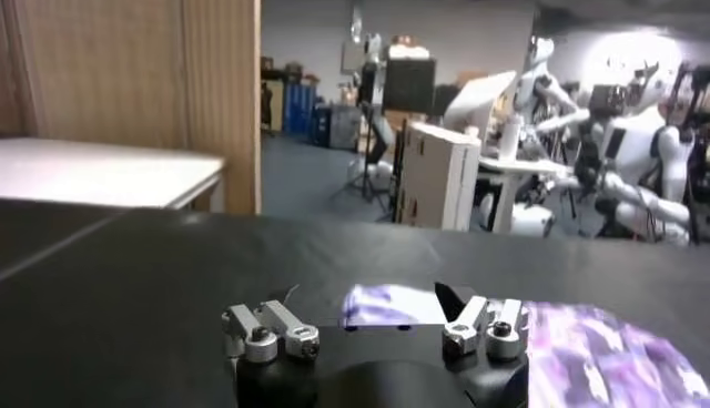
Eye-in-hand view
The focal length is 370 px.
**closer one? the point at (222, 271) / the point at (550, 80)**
the point at (222, 271)

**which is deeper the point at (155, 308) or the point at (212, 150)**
the point at (212, 150)

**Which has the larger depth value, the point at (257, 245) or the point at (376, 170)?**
the point at (376, 170)

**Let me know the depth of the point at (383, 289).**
roughly 0.425 metres

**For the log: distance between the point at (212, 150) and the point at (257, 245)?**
roughly 0.862 metres

